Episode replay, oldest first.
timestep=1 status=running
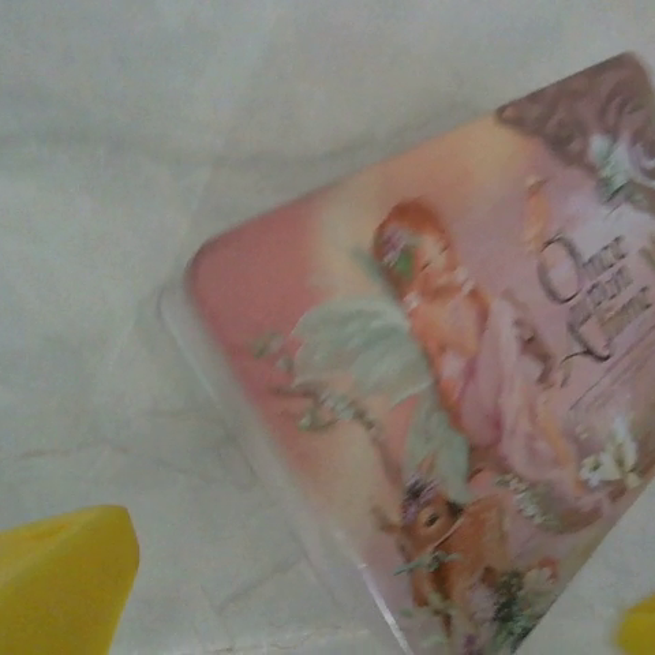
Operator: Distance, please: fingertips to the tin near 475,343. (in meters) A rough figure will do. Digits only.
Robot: 0.11
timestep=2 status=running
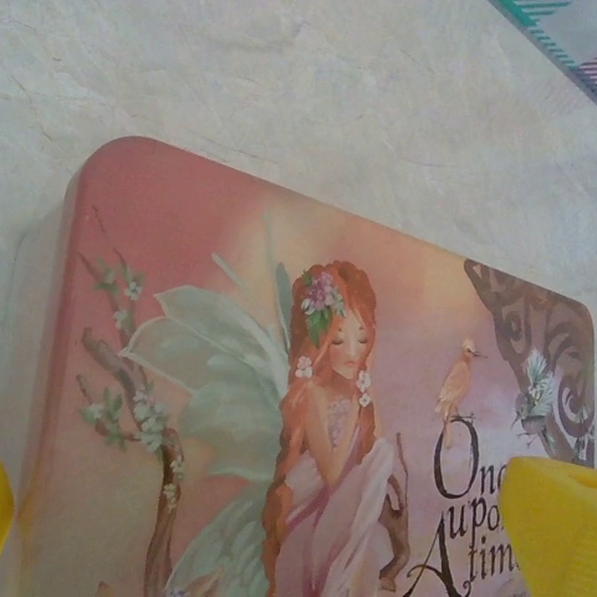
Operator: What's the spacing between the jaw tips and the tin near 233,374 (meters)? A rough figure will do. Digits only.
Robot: 0.03
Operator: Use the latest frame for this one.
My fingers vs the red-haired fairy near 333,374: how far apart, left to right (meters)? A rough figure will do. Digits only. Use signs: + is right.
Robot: +0.02
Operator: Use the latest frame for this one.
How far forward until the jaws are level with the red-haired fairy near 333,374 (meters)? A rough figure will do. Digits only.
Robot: 0.04
